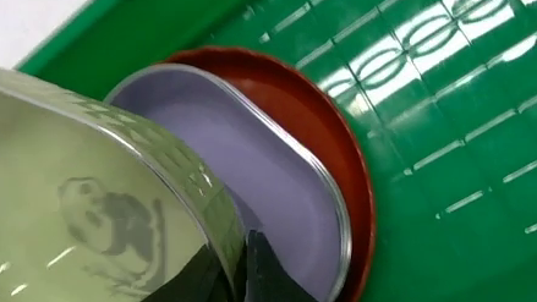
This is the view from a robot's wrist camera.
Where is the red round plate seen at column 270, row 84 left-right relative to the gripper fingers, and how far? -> Right 14 millimetres.
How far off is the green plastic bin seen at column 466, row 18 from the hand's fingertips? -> Approx. 164 millimetres.
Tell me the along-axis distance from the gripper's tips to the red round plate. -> Approx. 120 millimetres.
